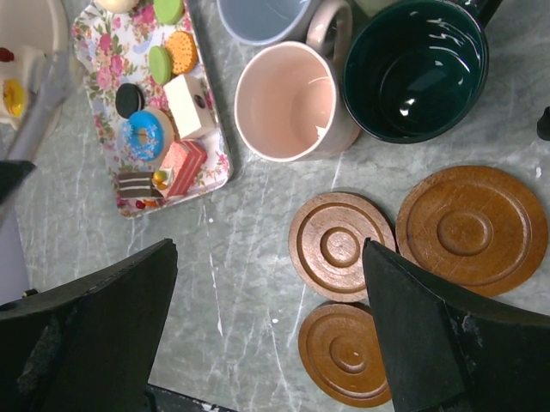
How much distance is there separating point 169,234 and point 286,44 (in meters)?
0.310

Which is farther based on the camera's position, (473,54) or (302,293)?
(302,293)

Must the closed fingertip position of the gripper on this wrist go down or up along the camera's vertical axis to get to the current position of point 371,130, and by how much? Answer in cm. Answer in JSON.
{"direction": "up", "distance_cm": 6.7}

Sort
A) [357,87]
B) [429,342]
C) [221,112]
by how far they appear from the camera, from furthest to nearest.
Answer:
[221,112]
[357,87]
[429,342]

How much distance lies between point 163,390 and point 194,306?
0.169m

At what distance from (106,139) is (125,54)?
12.2 centimetres

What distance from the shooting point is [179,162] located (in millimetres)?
382

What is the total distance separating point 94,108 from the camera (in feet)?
1.589

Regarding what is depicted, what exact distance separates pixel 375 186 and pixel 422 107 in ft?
0.258

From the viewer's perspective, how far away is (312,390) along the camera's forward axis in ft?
1.242

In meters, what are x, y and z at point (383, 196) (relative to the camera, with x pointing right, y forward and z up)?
(0.095, 0.312, 0.007)

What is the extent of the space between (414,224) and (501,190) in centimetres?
7.0

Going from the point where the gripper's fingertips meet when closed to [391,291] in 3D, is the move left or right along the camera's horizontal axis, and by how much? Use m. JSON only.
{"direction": "right", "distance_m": 0.041}

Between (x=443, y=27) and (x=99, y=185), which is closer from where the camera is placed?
(x=443, y=27)

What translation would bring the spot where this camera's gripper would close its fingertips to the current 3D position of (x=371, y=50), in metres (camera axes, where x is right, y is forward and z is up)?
(0.071, 0.095, 0.131)

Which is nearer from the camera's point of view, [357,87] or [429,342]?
[429,342]

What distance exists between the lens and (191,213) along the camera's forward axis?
17.11 inches

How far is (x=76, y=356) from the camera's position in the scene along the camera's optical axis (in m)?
0.077

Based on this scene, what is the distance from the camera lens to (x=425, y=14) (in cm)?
21.3

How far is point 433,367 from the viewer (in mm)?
78

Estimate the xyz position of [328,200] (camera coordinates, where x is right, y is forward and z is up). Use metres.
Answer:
(0.046, 0.328, 0.004)

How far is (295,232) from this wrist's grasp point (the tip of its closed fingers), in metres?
0.203

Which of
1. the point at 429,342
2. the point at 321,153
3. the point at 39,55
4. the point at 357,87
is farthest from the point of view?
the point at 39,55

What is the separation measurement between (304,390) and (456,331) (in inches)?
14.47

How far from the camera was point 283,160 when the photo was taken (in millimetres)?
258

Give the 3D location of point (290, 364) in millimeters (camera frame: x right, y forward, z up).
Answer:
(10, 389, -186)

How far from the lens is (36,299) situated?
0.266 ft
